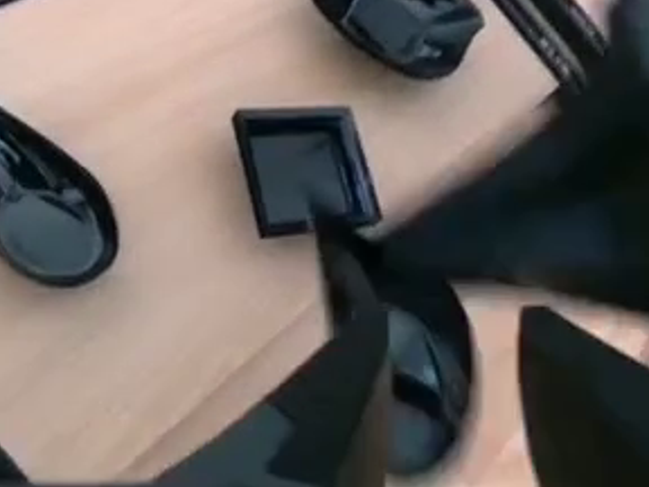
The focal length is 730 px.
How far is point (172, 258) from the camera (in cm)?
32.5
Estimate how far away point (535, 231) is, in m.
0.157
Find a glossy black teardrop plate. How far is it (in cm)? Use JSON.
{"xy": [39, 199], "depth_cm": 29.2}
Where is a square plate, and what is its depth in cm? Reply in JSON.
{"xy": [300, 147], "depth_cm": 36.1}
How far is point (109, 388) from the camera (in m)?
0.295
